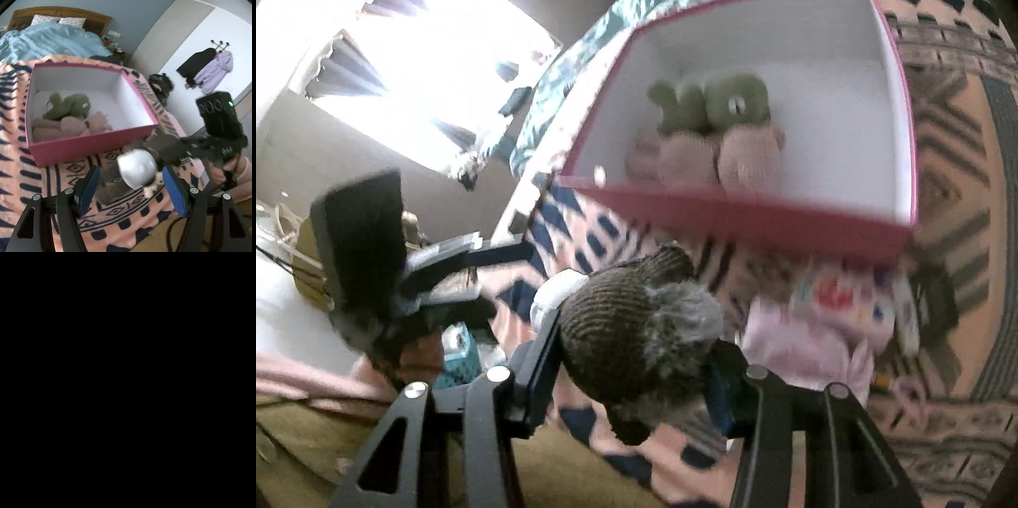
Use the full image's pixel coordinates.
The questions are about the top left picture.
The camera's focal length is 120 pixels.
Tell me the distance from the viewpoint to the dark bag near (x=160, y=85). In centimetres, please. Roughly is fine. 161
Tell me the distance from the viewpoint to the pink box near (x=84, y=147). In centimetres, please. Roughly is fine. 22
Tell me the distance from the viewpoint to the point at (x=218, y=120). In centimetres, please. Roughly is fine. 15
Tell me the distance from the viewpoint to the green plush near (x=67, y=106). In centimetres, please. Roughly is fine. 26
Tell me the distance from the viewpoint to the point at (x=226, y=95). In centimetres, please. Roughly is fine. 14
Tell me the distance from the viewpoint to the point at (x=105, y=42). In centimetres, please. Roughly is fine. 178
